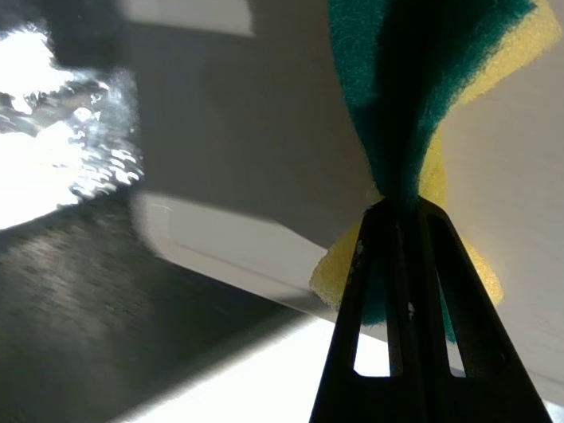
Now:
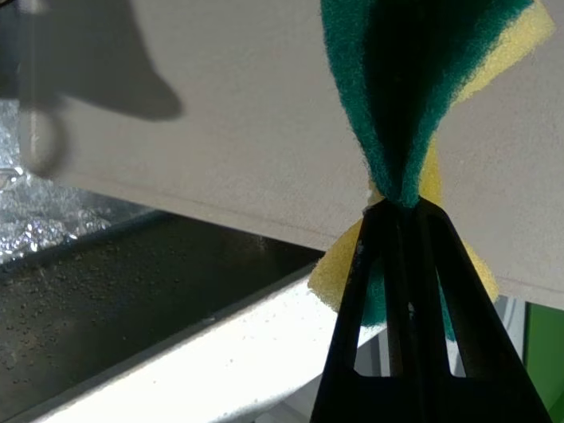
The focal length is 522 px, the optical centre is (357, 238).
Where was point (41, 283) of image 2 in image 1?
[128, 224]
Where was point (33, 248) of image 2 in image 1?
[124, 179]
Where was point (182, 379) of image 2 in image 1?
[292, 369]
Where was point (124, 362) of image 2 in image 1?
[222, 348]
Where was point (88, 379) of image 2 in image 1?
[177, 368]
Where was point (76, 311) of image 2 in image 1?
[168, 265]
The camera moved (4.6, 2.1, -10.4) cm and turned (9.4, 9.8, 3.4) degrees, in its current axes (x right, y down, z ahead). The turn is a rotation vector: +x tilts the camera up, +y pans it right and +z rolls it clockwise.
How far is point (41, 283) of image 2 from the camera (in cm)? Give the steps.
Same point in image 1: (128, 224)
Lens distortion: small
Without the rotation = (128, 224) rotated by (-9.4, -9.8, -3.4) degrees = (10, 331)
Parallax in y = 331 - 283 = 48 px
Pixels from centre = 331 - 238 = 93 px
Depth = (focal length · move down - pixels from centre · move ahead) / parallax = (522 · 2.1 - 93 · (-10.4)) / 48 = (1096.2 - (-967.2)) / 48 = 2063.4 / 48 = 43.0 cm
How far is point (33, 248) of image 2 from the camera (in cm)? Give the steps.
Same point in image 1: (124, 179)
Lens distortion: small
Without the rotation = (124, 179) rotated by (-9.4, -9.8, -3.4) degrees = (7, 282)
Parallax in y = 282 - 248 = 34 px
Pixels from centre = 282 - 238 = 44 px
Depth = (focal length · move down - pixels from centre · move ahead) / parallax = (522 · 2.1 - 44 · (-10.4)) / 34 = (1096.2 - (-457.6)) / 34 = 1553.8 / 34 = 45.7 cm
